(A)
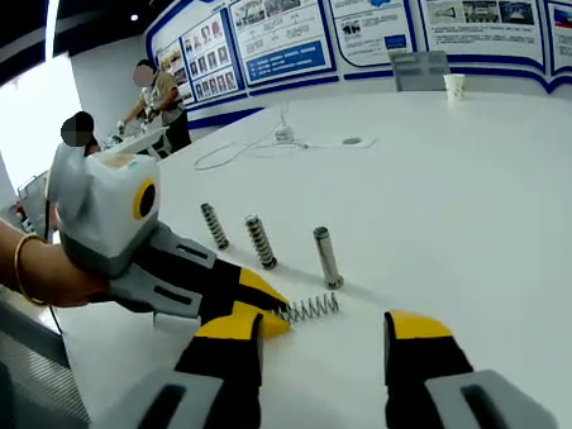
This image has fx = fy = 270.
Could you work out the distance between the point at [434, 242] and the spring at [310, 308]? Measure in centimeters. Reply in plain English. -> Straight-line distance, the point at [434, 242] to the spring at [310, 308]: 13.2 cm.
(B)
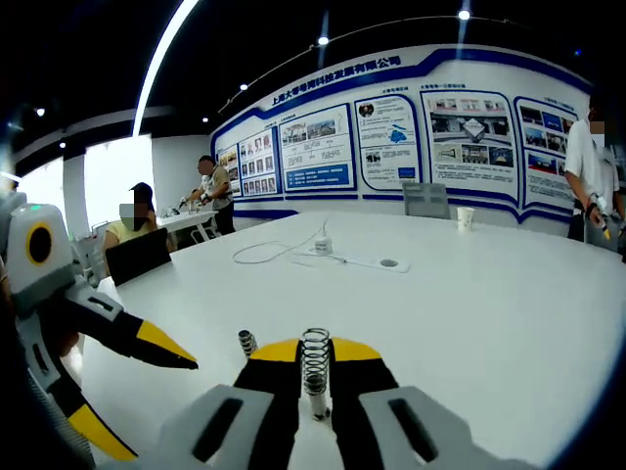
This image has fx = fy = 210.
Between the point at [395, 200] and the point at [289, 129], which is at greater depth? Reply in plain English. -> Measured from the camera, the farther of the point at [395, 200] and the point at [289, 129] is the point at [289, 129].
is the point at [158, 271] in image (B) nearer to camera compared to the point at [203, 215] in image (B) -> yes
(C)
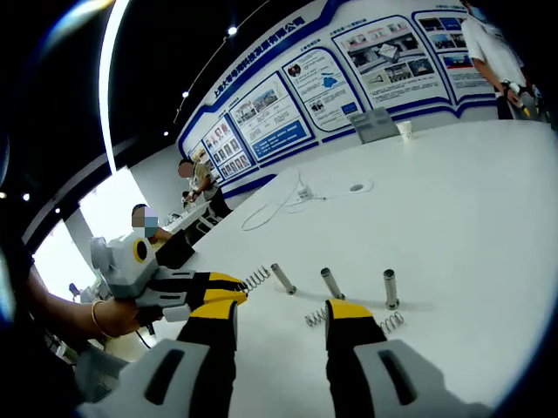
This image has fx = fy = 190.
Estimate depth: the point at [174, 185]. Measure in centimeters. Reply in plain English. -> The depth of the point at [174, 185] is 414.5 cm.
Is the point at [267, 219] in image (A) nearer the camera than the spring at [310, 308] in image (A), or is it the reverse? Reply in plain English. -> Of the point at [267, 219] in image (A) and the spring at [310, 308] in image (A), the shallower in depth is the spring at [310, 308] in image (A).
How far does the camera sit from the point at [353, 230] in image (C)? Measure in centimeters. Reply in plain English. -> The depth at the point at [353, 230] in image (C) is 33.1 cm.
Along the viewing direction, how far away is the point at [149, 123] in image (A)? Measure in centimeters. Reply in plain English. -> The point at [149, 123] in image (A) is at a depth of 229.0 cm.
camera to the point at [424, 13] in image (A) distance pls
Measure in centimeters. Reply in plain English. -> The point at [424, 13] in image (A) sits 135.8 cm from the camera.
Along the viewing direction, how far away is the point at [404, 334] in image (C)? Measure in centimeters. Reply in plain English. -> Seen from the camera, the point at [404, 334] in image (C) lies at a depth of 12.5 cm.
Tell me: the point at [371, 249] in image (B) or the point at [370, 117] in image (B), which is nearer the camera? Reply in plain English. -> In the depth comparison of the point at [371, 249] in image (B) and the point at [370, 117] in image (B), the closer one is the point at [371, 249] in image (B).
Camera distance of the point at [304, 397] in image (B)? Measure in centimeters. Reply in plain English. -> Along the camera's viewing axis, the point at [304, 397] in image (B) is 15.2 cm out.
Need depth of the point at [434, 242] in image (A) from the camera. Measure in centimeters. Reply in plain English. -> The camera is separated from the point at [434, 242] in image (A) by 22.5 cm.
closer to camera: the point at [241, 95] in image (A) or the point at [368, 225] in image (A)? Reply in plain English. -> When the point at [241, 95] in image (A) and the point at [368, 225] in image (A) are compared by distance to the camera, the closer is the point at [368, 225] in image (A).
